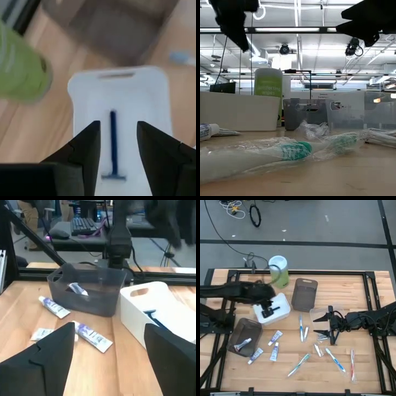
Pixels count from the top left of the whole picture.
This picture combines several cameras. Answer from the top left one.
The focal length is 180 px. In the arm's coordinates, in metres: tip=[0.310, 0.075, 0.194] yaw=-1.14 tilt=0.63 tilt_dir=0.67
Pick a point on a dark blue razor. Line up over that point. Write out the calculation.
Dark blue razor: pixel (113, 146)
Spot straight below the gripper: (130, 140)
Offset right in the picture: about -0.028 m
Offset up in the picture: about -0.009 m
Picture right, in the arm's axes = (cos(yaw), sin(yaw)) = (cos(-1.14), sin(-1.14)) = (0.418, -0.909)
Picture up, in the arm's axes = (-sin(yaw), cos(yaw)) = (0.909, 0.418)
Move = offset right * picture right + offset up * picture up = -0.028 * (0.418, -0.909) + (-0.009) * (0.909, 0.418) = (-0.020, 0.022) m
Target = tip + move = (0.310, 0.075) + (-0.020, 0.022) = (0.290, 0.097) m
Distance to move = sqrt((-0.020)^2 + 0.022^2) = 0.030 m
Lined up to begin with (within 0.02 m)? 0.030 >= 0.02, so no
